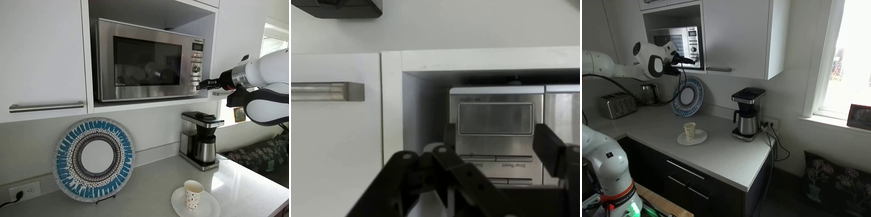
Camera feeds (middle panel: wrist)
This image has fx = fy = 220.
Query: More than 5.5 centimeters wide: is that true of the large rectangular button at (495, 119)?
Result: no
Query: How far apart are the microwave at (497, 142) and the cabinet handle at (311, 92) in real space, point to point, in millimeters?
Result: Around 162 millimeters.
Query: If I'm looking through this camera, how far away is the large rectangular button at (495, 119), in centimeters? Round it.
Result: Roughly 20 centimeters.
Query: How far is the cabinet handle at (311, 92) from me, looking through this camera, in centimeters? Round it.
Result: 17 centimeters, roughly.
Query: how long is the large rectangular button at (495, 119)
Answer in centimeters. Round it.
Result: Approximately 7 centimeters.
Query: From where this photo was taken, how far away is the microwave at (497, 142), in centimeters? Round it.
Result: The camera is 21 centimeters from the microwave at (497, 142).
